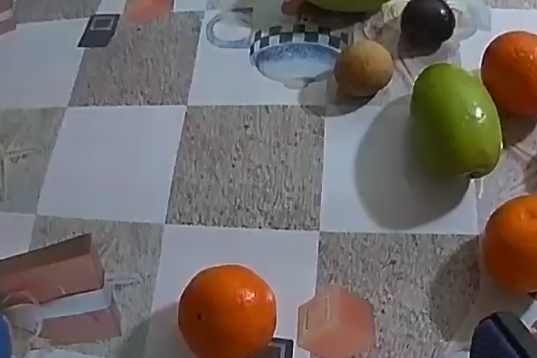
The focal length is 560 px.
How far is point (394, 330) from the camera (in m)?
0.198
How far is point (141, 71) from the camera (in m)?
0.283
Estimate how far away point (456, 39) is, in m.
0.257
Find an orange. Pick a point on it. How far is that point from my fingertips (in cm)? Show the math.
Where the fingertips would meet: at (234, 292), depth: about 13.1 cm
Orange: at (228, 305), depth: about 18.6 cm
Ahead = object depth - fingertip depth = 18.6 - 13.1 = 5.5 cm
Right of the fingertips: about -0.2 cm
Down from the fingertips: about 1.9 cm
Distance = sqrt(ahead^2 + right^2 + down^2) = sqrt(5.5^2 + (-0.2)^2 + 1.9^2) = 5.8 cm
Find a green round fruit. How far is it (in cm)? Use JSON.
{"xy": [454, 113], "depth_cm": 20.2}
